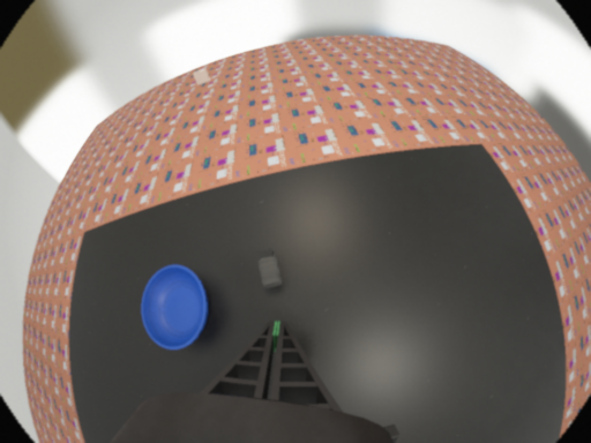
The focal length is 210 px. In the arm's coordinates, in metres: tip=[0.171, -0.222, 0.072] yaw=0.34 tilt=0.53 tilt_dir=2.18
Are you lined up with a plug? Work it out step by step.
Plug: at (269, 268)
Going straight down, the gripper lands at: (290, 329)
Offset right in the picture: about -0.018 m
Offset up in the picture: about 0.059 m
Picture right, in the arm's axes = (cos(yaw), sin(yaw)) = (cos(0.34), sin(0.34)) = (0.943, 0.333)
Picture up, in the arm's axes = (-sin(yaw), cos(yaw)) = (-0.333, 0.943)
Move = offset right * picture right + offset up * picture up = -0.018 * (0.943, 0.333) + 0.059 * (-0.333, 0.943) = (-0.037, 0.050) m
New position = tip + move = (0.171, -0.222) + (-0.037, 0.050) = (0.134, -0.172) m
Distance to move = sqrt((-0.037)^2 + 0.050^2) = 0.062 m
Lined up (within 0.02 m)? 0.062 >= 0.02, so no
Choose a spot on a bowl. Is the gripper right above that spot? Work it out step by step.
Bowl: at (174, 307)
Going straight down, the gripper lands at: (290, 329)
Offset right in the picture: about -0.138 m
Offset up in the picture: about 0.013 m
Picture right, in the arm's axes = (cos(yaw), sin(yaw)) = (cos(0.34), sin(0.34)) = (0.943, 0.333)
Picture up, in the arm's axes = (-sin(yaw), cos(yaw)) = (-0.333, 0.943)
Move = offset right * picture right + offset up * picture up = -0.138 * (0.943, 0.333) + 0.013 * (-0.333, 0.943) = (-0.134, -0.034) m
New position = tip + move = (0.171, -0.222) + (-0.134, -0.034) = (0.037, -0.256) m
Distance to move = sqrt((-0.134)^2 + (-0.034)^2) = 0.138 m
Lined up (within 0.02 m)? 0.138 >= 0.02, so no
